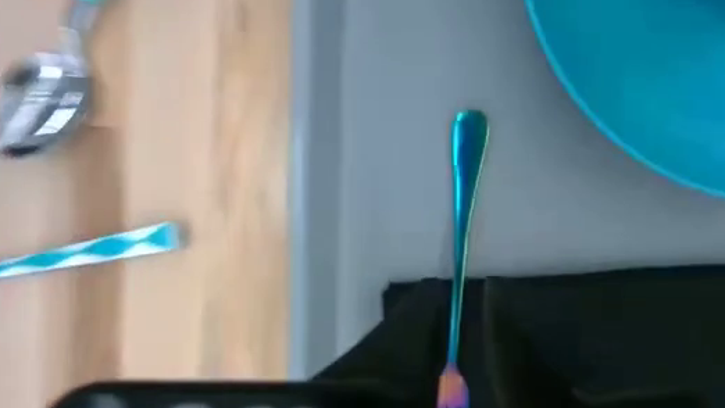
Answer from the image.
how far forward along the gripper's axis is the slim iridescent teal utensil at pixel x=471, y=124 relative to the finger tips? 143mm.
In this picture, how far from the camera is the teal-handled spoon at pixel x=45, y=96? 221mm.
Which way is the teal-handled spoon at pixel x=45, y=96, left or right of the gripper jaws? Left.
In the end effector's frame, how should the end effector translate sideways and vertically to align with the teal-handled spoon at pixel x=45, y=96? Left: 200mm, up: 37mm.
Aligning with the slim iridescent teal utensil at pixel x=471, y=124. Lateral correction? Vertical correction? Right: 13mm, up: 21mm.
